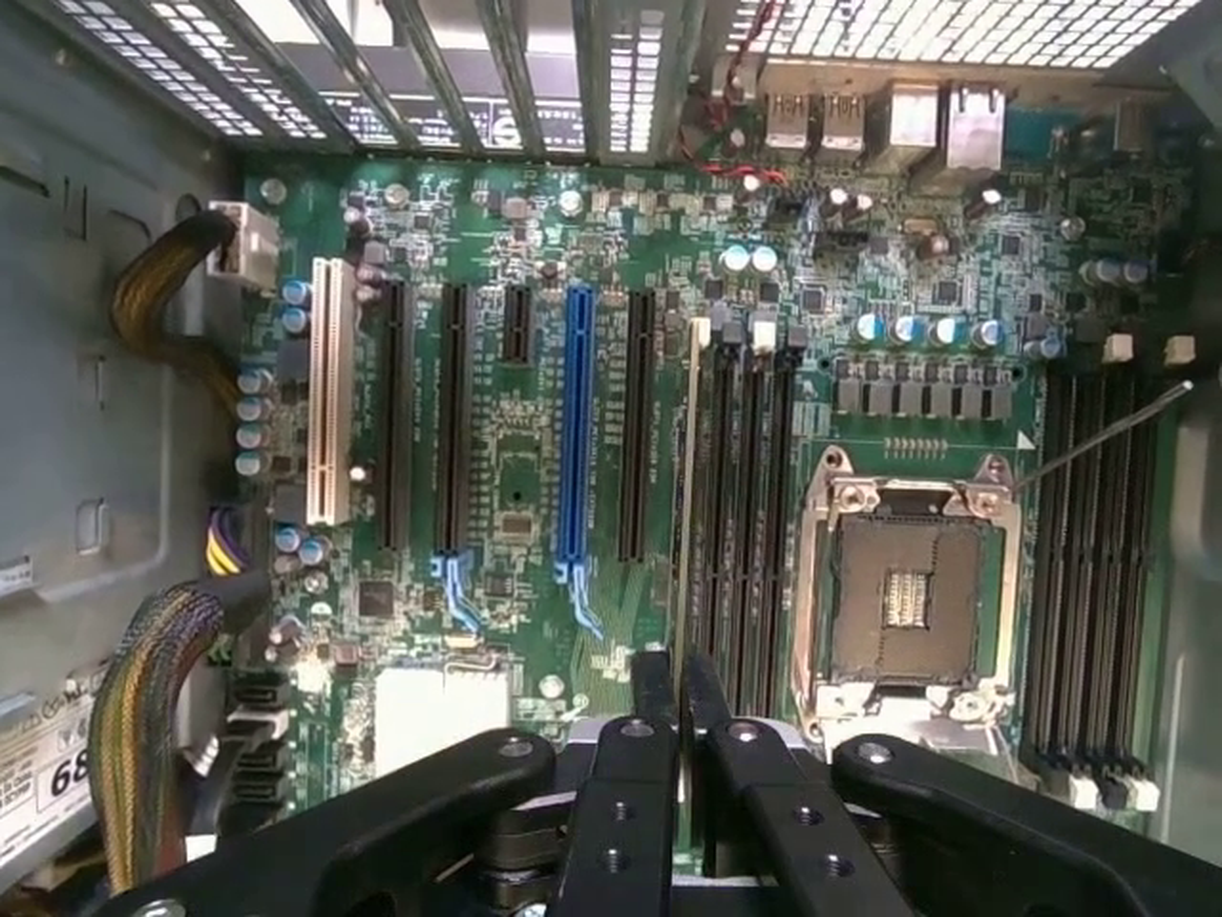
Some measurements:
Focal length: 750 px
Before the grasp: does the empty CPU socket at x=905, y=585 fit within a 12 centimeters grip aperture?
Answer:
Yep.
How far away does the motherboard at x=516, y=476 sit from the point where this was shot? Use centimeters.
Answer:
About 25.4 centimeters.
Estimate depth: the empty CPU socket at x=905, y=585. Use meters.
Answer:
About 0.256 meters.
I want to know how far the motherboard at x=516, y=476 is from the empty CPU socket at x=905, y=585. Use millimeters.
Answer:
About 138 millimeters.
